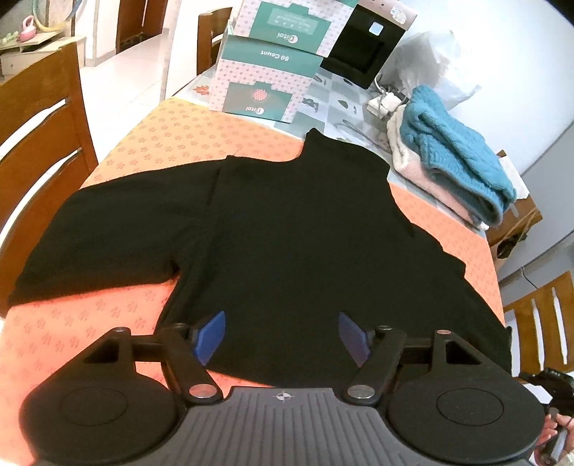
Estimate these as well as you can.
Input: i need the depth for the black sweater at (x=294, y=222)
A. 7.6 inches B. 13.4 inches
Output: B.
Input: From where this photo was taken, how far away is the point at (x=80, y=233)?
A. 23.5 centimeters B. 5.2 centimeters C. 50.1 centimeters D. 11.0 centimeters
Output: A.
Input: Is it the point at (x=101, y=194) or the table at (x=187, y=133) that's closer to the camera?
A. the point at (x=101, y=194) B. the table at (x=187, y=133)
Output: A.
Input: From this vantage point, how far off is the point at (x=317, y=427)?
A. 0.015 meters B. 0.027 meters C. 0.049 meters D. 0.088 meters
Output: C.
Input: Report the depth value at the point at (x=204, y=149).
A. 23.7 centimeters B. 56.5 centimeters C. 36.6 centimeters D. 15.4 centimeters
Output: C.
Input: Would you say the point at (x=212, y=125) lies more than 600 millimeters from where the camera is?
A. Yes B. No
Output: B.
